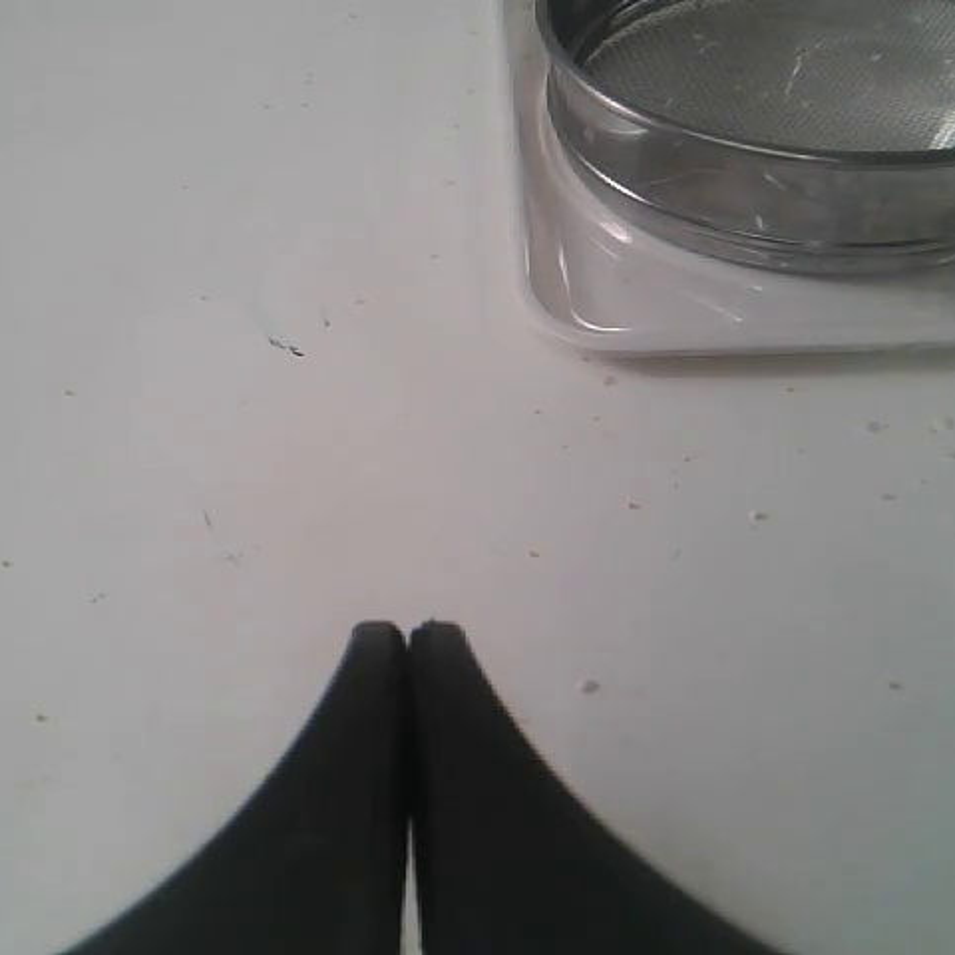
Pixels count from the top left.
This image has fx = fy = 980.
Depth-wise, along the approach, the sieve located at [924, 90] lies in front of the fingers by 29.7 cm.
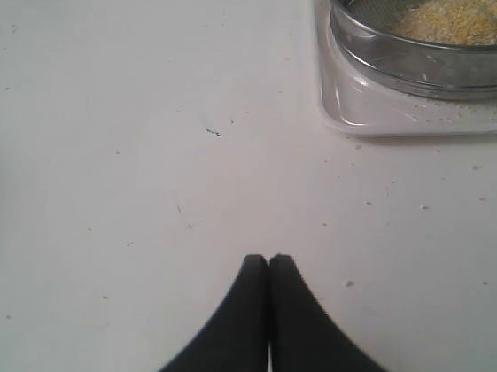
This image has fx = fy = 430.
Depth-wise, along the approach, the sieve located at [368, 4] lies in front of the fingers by 33.7 cm.
